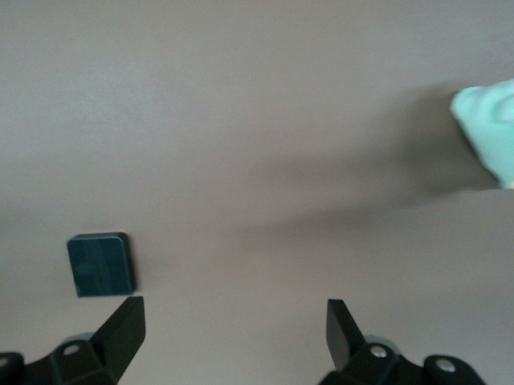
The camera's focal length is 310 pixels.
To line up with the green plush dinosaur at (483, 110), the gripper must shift right.
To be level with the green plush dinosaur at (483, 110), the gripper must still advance 16.1 cm.
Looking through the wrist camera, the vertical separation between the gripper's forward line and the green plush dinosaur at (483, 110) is 12.6 cm up.
